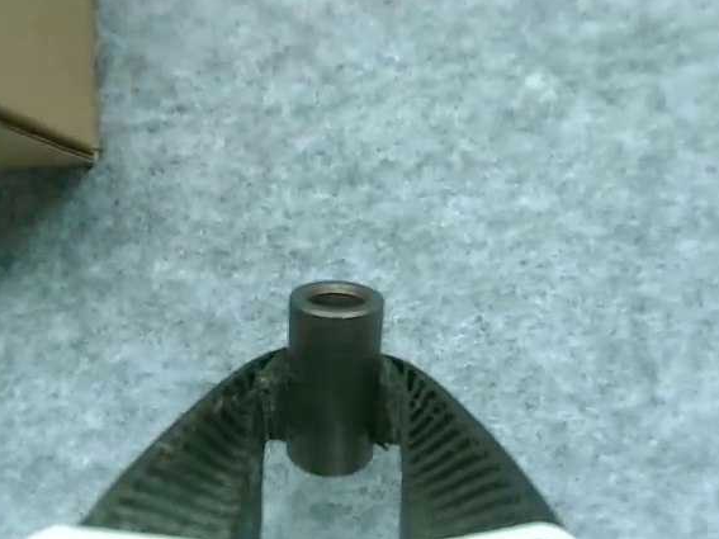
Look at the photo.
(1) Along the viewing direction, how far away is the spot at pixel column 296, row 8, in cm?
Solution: Depth: 15.1 cm.
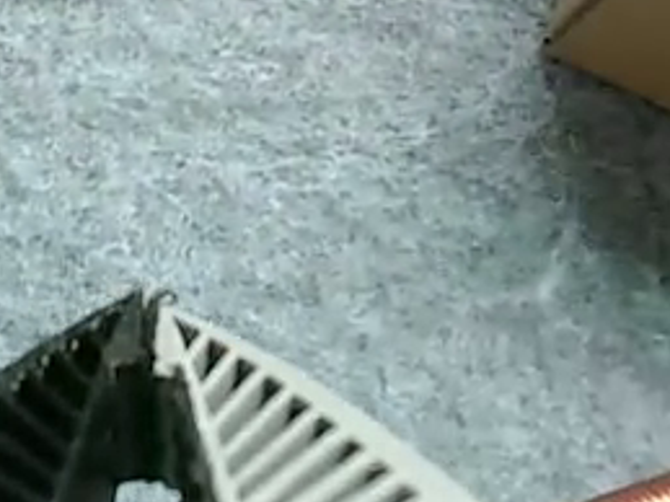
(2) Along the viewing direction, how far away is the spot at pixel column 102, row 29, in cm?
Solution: Depth: 17.8 cm.
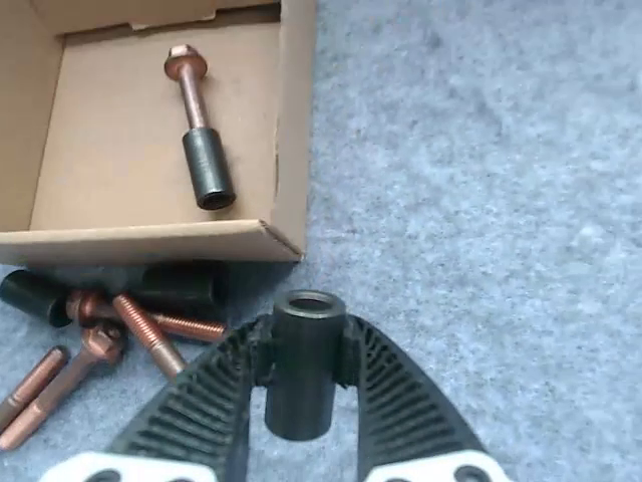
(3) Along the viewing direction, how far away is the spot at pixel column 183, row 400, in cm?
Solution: Depth: 8.9 cm.
